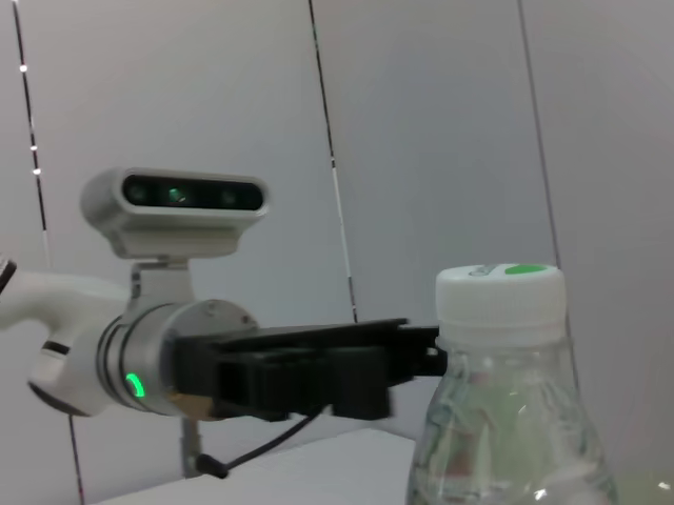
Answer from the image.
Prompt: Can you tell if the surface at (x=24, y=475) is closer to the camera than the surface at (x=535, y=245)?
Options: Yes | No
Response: No

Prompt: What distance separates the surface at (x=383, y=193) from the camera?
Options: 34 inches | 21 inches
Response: 34 inches

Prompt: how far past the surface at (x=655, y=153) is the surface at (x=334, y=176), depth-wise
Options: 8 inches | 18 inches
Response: 18 inches

